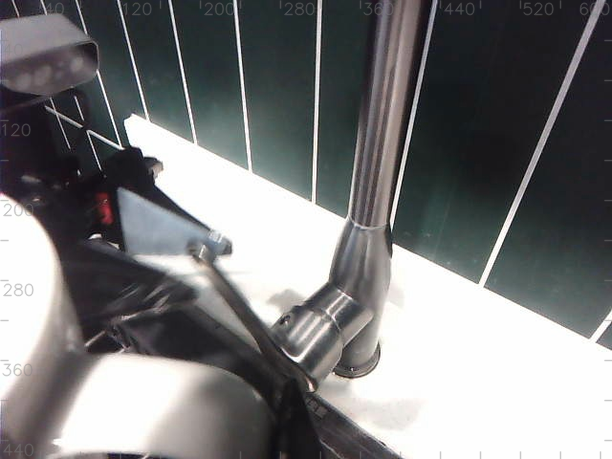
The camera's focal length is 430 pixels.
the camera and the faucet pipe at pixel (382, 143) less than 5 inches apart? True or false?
false

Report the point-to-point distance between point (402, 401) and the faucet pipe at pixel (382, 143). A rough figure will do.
8 inches

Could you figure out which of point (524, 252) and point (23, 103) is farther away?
point (524, 252)

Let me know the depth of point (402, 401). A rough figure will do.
13 inches

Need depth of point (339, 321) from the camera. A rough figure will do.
11 inches

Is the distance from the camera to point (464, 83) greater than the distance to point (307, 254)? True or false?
false

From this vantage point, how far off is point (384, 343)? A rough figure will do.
14 inches

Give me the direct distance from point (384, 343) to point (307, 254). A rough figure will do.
4 inches

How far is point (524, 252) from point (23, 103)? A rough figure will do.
12 inches

